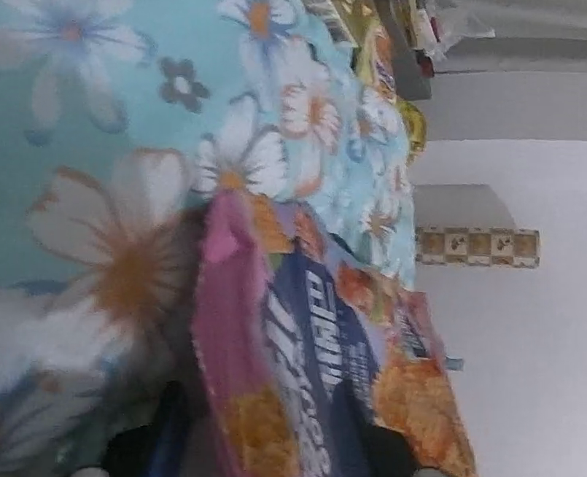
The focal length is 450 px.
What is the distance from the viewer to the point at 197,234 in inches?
5.30

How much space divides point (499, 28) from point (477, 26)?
253 mm

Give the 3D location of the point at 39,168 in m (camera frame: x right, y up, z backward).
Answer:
(-0.053, 0.016, -0.084)

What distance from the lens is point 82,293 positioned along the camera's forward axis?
94 mm

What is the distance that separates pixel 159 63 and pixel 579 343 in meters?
2.143

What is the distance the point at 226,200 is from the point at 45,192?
57mm

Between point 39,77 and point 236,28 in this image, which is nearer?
point 39,77

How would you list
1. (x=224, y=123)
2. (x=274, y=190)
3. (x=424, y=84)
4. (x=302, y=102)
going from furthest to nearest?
1. (x=424, y=84)
2. (x=302, y=102)
3. (x=274, y=190)
4. (x=224, y=123)

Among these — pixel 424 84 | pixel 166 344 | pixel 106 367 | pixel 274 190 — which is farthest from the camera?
pixel 424 84

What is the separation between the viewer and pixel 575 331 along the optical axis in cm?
172.4

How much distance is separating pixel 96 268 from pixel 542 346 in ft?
6.909

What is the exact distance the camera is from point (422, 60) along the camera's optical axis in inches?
48.65

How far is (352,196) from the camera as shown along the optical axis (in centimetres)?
26.3

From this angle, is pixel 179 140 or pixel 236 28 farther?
pixel 236 28

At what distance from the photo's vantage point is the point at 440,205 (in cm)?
205.1

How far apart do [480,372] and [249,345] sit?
205.8cm

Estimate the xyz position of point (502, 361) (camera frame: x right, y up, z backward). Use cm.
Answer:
(96.7, -53.2, -184.3)

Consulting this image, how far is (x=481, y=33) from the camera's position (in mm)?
1252

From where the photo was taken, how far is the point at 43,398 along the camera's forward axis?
0.081 metres

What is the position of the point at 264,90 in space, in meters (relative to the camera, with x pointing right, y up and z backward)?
(-0.011, 0.060, -0.175)

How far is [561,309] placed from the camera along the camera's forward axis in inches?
69.50

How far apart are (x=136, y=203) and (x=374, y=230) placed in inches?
7.94

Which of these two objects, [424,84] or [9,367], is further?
[424,84]
